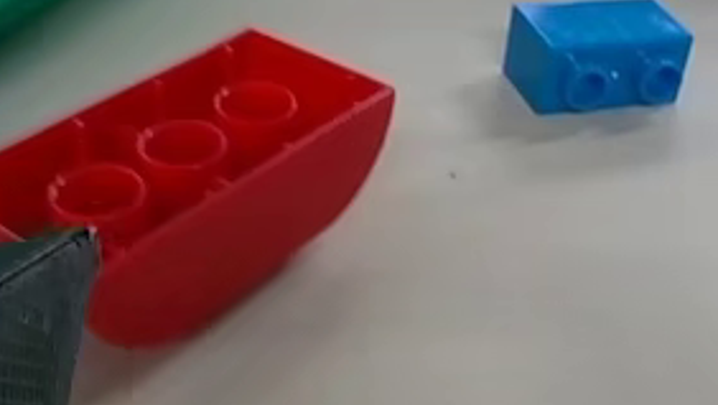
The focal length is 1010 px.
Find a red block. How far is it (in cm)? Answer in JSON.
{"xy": [182, 187], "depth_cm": 14.2}
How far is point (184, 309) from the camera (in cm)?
14.4
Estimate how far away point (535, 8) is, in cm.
21.1
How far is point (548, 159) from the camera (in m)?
0.20
